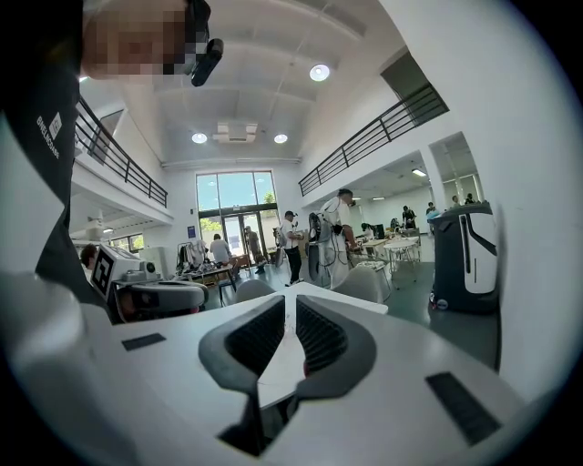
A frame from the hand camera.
Q1. Can you tell how far point (x=293, y=347) is from the camera? (in m) Answer in a sentence.
A1. The z-distance from the camera to point (x=293, y=347) is 0.39 metres.

Q2. Can you tell how far point (x=210, y=163) is from the camera? (in m) Answer in a sentence.
A2. The z-distance from the camera to point (x=210, y=163) is 5.12 metres.

Q3. Can you tell how far point (x=396, y=162) is from the camera? (in m) Answer in a sentence.
A3. The z-distance from the camera to point (x=396, y=162) is 2.70 metres.

Q4. Can you tell how far point (x=373, y=178) is from the camera? (in m) Answer in a sentence.
A4. The z-distance from the camera to point (x=373, y=178) is 3.70 metres.

Q5. Can you tell how far point (x=388, y=121) is from the camera? (in m) Answer in a sentence.
A5. The z-distance from the camera to point (x=388, y=121) is 2.42 metres.

Q6. Can you tell how far point (x=192, y=209) is from the camera? (in m) Answer in a sentence.
A6. The z-distance from the camera to point (x=192, y=209) is 4.90 metres.

Q7. How far is point (x=185, y=118) from where the picture was taken? (in m) Answer in a sentence.
A7. Point (x=185, y=118) has a depth from the camera of 3.13 metres.

